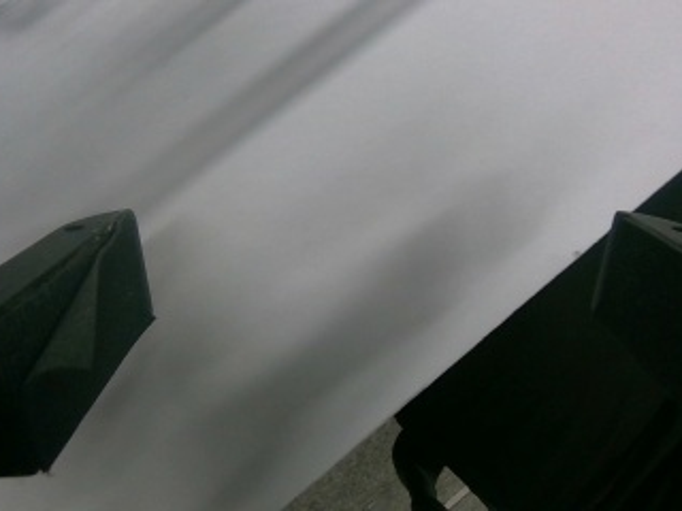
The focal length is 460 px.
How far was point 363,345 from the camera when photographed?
116 millimetres

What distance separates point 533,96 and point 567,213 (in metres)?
0.032

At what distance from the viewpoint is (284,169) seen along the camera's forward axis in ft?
0.340

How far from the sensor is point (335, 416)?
118mm

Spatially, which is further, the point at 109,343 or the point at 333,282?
the point at 333,282

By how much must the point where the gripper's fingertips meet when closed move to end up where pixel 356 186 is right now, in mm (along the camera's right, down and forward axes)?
(-4, -12, 0)

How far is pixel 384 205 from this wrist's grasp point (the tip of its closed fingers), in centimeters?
0.8

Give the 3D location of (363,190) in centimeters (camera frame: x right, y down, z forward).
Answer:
(0.5, -1.5, 10.8)

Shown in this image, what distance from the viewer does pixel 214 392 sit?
0.361ft

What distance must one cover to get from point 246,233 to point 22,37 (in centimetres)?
5.6

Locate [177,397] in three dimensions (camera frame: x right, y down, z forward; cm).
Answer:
(-3.8, 3.3, 10.8)

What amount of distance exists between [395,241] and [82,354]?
70mm

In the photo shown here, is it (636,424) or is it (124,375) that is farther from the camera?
(636,424)

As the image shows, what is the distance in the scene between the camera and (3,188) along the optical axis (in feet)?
0.303

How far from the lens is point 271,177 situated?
10.3cm

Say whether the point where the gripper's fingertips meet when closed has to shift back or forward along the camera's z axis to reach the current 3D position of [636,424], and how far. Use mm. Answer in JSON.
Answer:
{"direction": "forward", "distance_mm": 117}

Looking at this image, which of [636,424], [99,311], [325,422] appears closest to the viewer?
[99,311]

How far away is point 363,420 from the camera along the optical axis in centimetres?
12.0

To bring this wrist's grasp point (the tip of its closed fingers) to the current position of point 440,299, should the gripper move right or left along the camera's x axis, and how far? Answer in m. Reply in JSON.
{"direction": "right", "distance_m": 0.018}

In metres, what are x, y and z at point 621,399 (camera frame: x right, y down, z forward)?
(0.136, 0.070, 0.219)

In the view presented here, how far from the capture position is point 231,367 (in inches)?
4.32

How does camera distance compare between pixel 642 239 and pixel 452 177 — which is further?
pixel 452 177

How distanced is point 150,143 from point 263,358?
0.178 ft

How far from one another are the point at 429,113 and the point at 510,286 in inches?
1.97

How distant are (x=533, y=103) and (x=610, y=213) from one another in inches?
1.53

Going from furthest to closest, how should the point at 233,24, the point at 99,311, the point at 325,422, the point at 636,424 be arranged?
the point at 636,424
the point at 325,422
the point at 233,24
the point at 99,311

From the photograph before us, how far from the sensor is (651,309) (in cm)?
7.9
